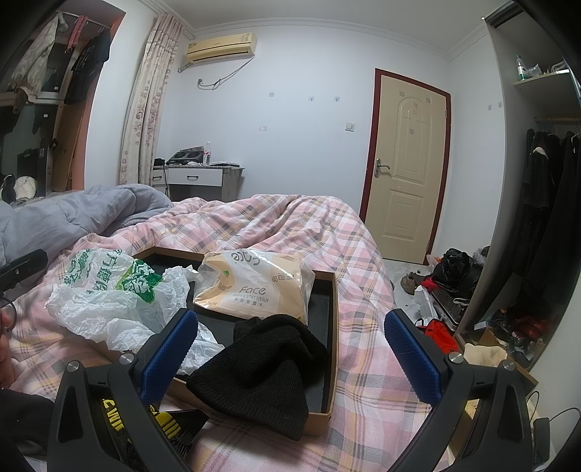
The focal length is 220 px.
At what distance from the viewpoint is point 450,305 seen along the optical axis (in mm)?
954

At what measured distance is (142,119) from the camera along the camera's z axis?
1427 mm

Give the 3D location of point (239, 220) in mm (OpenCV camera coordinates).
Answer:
(-119, -68, 532)

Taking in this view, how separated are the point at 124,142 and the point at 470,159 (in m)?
3.049

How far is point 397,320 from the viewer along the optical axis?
9.9 cm

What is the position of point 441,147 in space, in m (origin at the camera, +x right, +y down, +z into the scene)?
(1.586, -1.047, 1.753)

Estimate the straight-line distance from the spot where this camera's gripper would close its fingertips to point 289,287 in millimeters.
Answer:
94

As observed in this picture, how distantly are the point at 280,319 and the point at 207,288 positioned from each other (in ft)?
0.450

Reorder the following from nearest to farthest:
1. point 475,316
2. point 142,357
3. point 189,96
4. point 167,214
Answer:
1. point 142,357
2. point 167,214
3. point 475,316
4. point 189,96

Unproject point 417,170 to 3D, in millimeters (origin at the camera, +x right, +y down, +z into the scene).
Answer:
(1295, -782, 1882)

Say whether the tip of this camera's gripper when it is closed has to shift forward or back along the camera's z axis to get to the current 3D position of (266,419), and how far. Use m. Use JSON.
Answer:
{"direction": "back", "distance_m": 0.038}

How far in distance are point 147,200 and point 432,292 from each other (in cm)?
140.4

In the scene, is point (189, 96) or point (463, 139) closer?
point (463, 139)

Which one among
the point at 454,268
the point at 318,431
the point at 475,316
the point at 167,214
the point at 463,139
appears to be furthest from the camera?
the point at 463,139

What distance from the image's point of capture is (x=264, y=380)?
0.128 m

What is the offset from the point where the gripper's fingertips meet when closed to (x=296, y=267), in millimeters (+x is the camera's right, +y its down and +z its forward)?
(7, -17, 110)

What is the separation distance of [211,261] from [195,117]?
7.910ft

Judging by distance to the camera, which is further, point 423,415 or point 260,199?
point 260,199

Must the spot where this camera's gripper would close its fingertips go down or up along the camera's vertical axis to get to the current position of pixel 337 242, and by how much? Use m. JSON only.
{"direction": "up", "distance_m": 0.054}

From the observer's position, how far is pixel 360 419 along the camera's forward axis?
138mm

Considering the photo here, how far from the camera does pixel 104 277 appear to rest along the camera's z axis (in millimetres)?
179

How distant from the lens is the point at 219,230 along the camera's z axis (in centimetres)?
48.4

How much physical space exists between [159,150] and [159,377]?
266.9 centimetres

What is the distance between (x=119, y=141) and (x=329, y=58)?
214.5 centimetres

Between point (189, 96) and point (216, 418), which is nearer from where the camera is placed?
point (216, 418)

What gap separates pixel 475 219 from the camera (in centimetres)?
138.8

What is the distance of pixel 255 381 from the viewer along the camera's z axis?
12.3 cm
